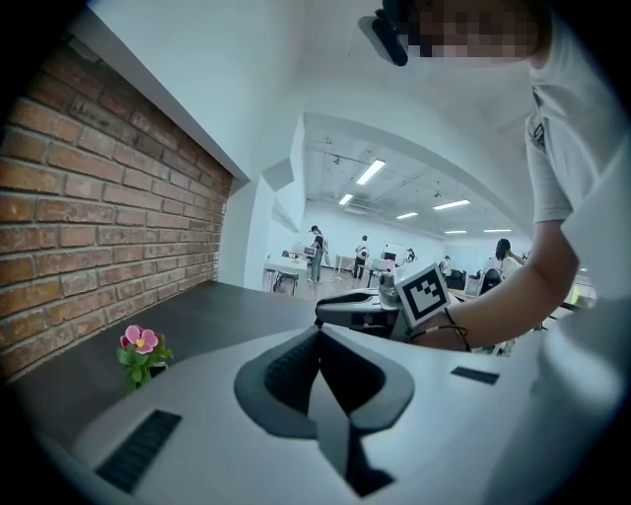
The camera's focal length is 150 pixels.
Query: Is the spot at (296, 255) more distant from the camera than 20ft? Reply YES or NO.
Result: NO.
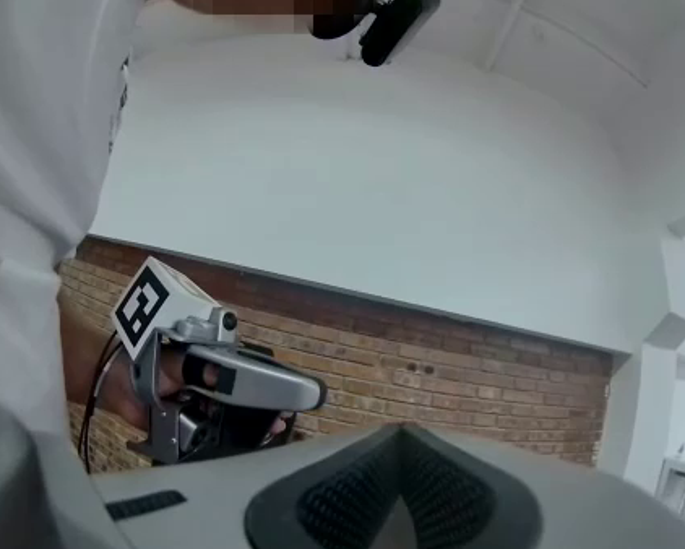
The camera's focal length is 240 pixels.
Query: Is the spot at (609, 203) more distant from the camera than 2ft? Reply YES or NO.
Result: YES.
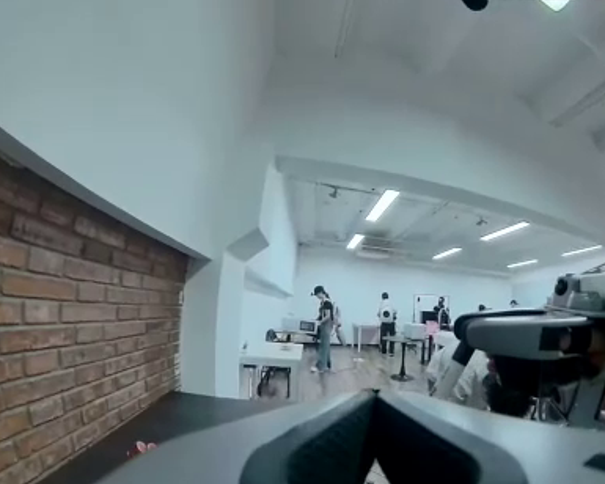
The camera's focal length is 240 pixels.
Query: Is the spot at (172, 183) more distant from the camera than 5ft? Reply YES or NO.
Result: NO.
